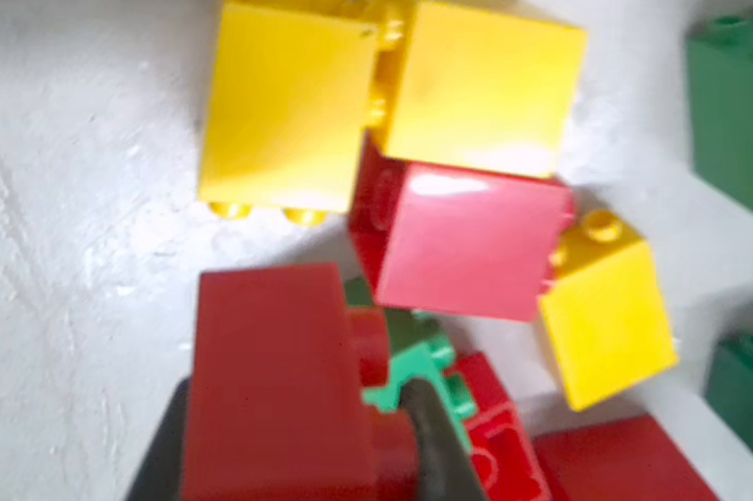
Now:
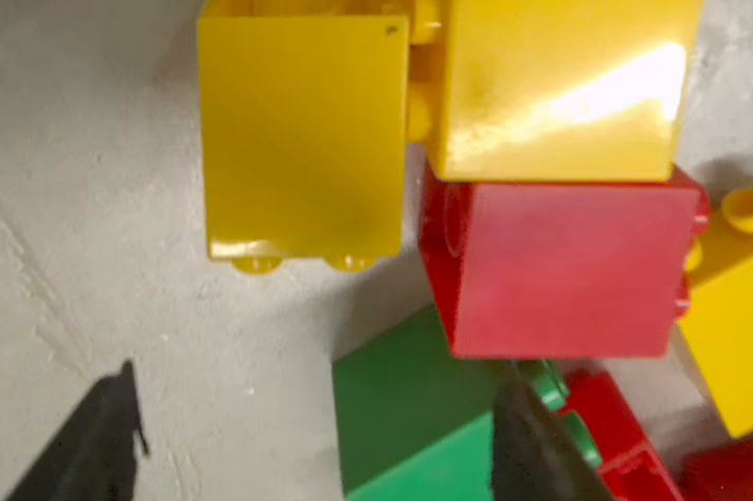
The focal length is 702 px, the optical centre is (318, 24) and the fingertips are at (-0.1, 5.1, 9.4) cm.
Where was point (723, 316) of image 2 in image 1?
[575, 306]
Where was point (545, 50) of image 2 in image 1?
[474, 67]
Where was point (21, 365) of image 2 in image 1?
out of view
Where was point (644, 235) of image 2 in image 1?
[527, 220]
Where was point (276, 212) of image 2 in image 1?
[259, 164]
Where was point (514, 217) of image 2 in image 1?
[435, 193]
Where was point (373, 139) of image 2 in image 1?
[341, 117]
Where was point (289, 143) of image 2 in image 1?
[277, 111]
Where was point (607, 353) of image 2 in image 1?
[489, 314]
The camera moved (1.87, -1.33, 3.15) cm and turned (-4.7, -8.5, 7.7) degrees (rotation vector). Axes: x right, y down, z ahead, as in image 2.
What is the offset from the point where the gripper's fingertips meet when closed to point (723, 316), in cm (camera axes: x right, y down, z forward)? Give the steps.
Same point in image 1: (575, 306)
Lens distortion: small
Without the rotation = (575, 306) rotated by (4.7, 8.5, -7.7) degrees = (726, 214)
Shift in y = 214 - 316 = -102 px
Pixels from centre = 214 - 24 = 190 px
Depth = (focal length * move down - pixels from centre * move ahead) / shift = (702 * (-1.33) - 190 * 3.15) / (-102) = (-933.66 - 598.5) / (-102) = -1532.16 / (-102) = 15.0 cm
Right of the camera ~ 8.7 cm
Down from the camera ~ 5.9 cm
Offset = (right, down, depth) - fingertips = (8.7, 5.9, 15.0) - (-0.1, 5.1, 9.4) = (8.8, 0.8, 5.6) cm
Would the fingertips close on that exact spot? no
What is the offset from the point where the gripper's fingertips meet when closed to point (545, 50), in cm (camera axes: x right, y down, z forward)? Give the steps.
Same point in image 1: (474, 67)
Lens distortion: small
Without the rotation = (474, 67) rotated by (4.7, 8.5, -7.7) degrees = (588, -19)
Shift in y = -19 - 50 = -69 px
Pixels from centre = -19 - 24 = -43 px
Depth = (focal length * move down - pixels from centre * move ahead) / shift = (702 * (-1.33) - (-43) * 3.15) / (-69) = (-933.66 - (-135.45)) / (-69) = -798.21 / (-69) = 11.6 cm
Right of the camera = (x - centre x) * depth / focal length = (545 - 318) * 11.6 / 702 = 3.8 cm
Down from the camera = (y - centre y) * depth / focal length = (50 - 24) * 11.6 / 702 = 0.4 cm
Offset = (right, down, depth) - fingertips = (3.8, 0.4, 11.6) - (-0.1, 5.1, 9.4) = (3.9, -4.7, 2.2) cm
Would the fingertips close on that exact spot? no
